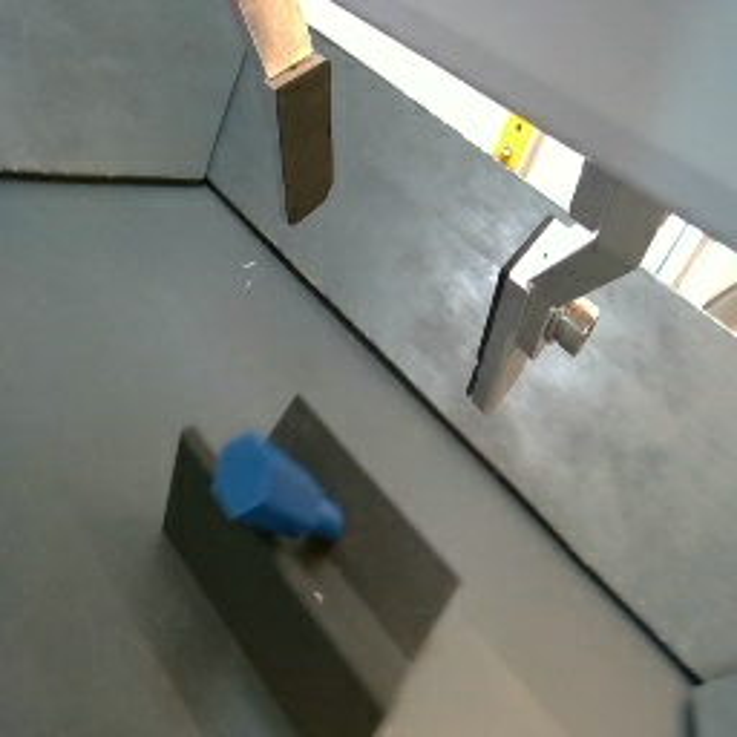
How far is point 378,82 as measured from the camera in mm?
503

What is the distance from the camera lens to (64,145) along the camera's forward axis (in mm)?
374

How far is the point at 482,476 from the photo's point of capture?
1.192 ft

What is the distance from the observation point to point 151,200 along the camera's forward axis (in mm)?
423

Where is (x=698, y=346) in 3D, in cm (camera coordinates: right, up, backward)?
(28.2, 1.5, -37.2)

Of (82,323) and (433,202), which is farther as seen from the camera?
(433,202)

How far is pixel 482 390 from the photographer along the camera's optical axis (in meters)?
0.122

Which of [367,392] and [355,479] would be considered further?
[367,392]

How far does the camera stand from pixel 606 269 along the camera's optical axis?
90 millimetres

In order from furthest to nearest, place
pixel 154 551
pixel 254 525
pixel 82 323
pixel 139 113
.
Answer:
pixel 139 113
pixel 82 323
pixel 154 551
pixel 254 525

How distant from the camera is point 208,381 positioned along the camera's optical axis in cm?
29.9

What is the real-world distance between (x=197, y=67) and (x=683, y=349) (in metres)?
0.515

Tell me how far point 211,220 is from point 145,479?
10.69 inches

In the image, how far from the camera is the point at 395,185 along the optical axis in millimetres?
459

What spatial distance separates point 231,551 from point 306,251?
300mm

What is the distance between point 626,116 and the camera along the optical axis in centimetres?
6.0

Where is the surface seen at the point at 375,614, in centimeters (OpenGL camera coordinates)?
(0.8, -9.3, -22.8)

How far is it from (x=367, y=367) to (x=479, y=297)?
11.4 cm

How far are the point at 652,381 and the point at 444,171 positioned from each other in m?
0.239

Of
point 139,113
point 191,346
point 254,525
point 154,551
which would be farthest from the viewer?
point 139,113

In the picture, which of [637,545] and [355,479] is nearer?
[355,479]

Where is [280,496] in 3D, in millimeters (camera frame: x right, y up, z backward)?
(-28, -33, -160)

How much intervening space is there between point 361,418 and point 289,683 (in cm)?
17.8
